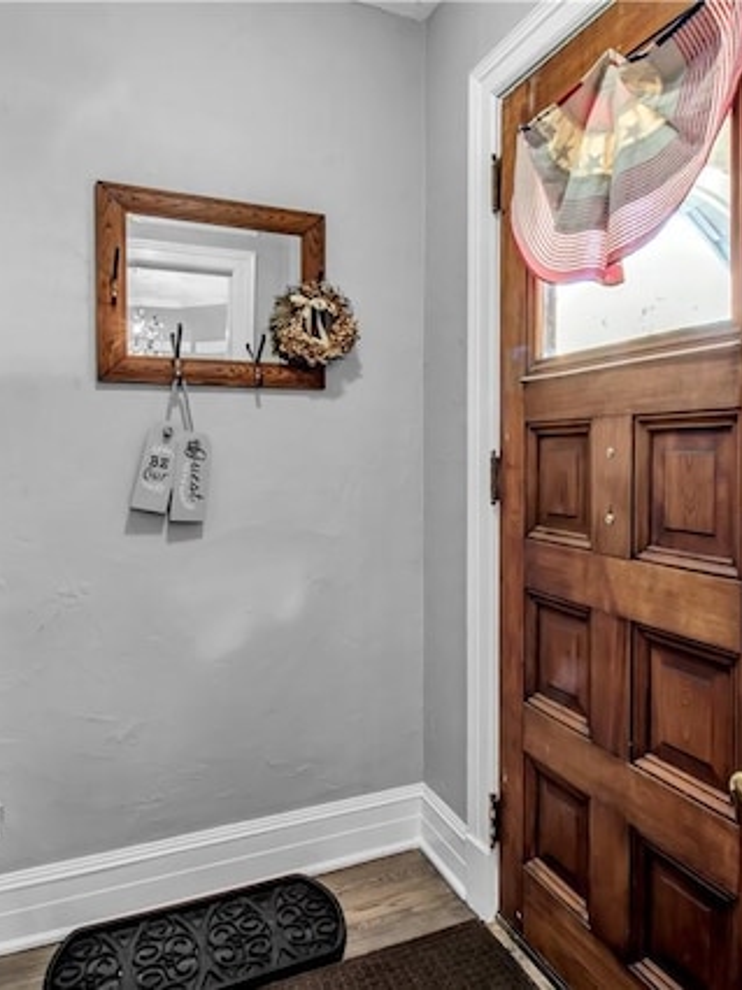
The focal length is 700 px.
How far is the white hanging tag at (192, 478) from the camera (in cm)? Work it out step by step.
Opposite edges: (198, 433), (185, 524)
Real span ~ 24.6 cm
Span in pixels = sqrt((198 - 185)**2 + (524 - 433)**2) = 92 px
Depth = focal length * real span / span in pixels = 700 * 24.6 / 92 = 187.2 cm
